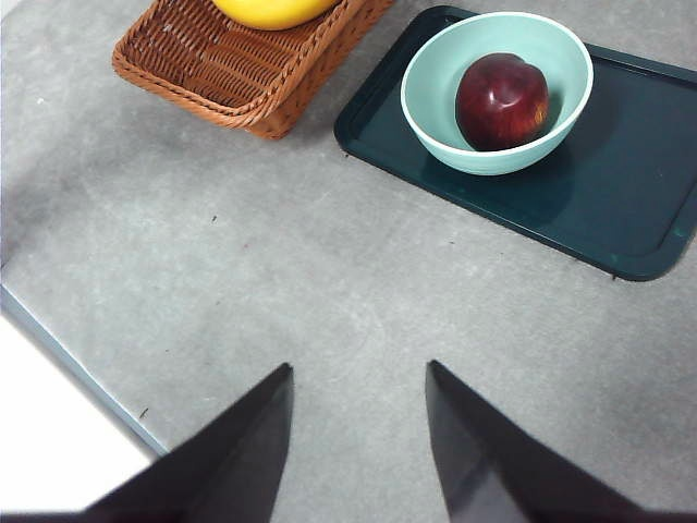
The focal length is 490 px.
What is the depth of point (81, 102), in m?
0.518
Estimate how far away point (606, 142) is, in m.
0.345
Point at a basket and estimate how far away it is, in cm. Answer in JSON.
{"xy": [218, 64], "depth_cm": 47.3}
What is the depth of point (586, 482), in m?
0.072
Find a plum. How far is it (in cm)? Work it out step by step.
Location: (502, 99)
Endpoints: (455, 101), (549, 101)
Apparent size = 549 - 455 = 94 px
True size ≈ 6.0 cm
Distance from the camera = focal length × true size / apparent size = 490 × 6.0 / 94 = 31.3 cm
